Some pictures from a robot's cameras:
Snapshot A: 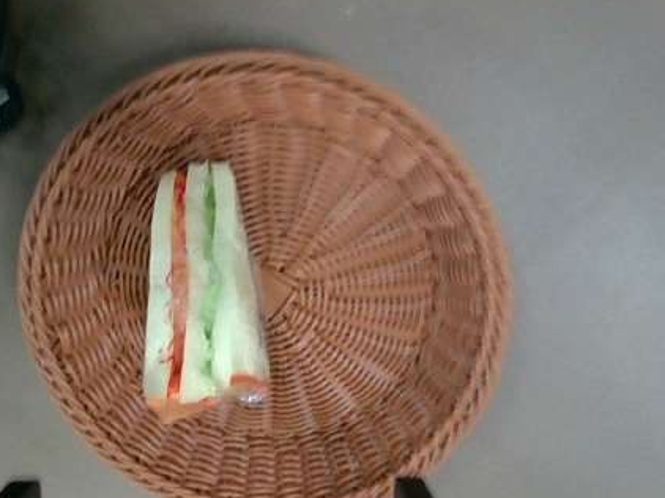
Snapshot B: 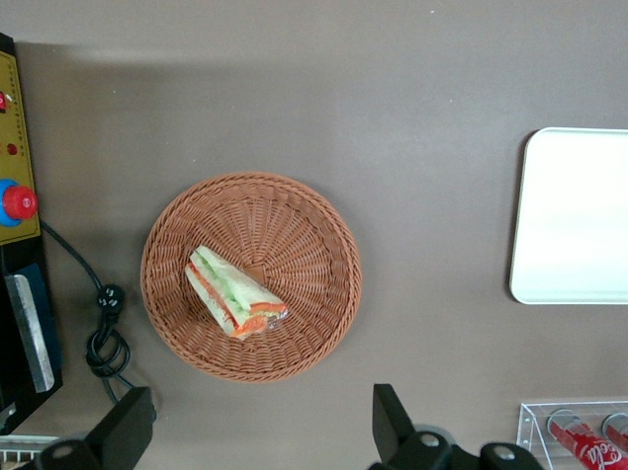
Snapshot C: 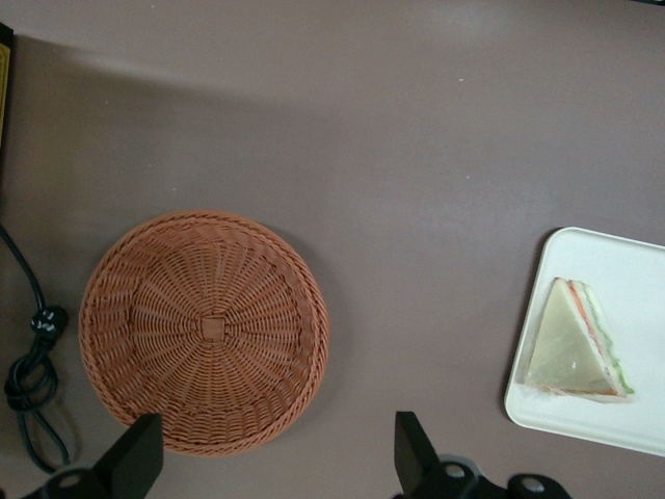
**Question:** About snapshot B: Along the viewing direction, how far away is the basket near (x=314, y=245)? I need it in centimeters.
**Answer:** Maybe 55.5 centimeters.

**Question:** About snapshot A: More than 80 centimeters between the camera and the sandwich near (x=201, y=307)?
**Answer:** no

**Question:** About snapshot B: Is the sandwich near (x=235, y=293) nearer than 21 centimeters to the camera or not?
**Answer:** no

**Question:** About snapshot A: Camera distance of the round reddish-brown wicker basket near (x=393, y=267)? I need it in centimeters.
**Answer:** It's 39.1 centimeters away.

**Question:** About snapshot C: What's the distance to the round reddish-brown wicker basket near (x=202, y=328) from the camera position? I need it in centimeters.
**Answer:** The depth is 50.8 centimeters.

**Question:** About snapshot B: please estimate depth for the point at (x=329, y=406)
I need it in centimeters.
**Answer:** Around 60.7 centimeters.

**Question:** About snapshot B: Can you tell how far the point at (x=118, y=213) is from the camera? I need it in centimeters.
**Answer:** Roughly 54.9 centimeters.

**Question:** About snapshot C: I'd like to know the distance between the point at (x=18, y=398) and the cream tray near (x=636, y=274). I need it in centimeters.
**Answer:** Close to 80.1 centimeters.

